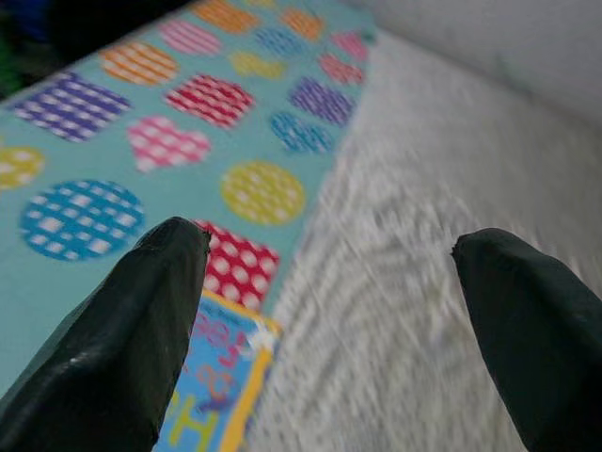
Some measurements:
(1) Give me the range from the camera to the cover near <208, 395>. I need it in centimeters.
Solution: ~38.3 centimeters
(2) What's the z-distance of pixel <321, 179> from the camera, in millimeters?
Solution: ~668 millimeters
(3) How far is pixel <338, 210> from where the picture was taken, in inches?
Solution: ~24.9 inches
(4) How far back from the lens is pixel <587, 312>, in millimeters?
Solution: ~63 millimeters
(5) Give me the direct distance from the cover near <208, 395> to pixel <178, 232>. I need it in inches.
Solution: ~13.7 inches
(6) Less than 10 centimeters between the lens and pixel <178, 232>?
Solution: Yes
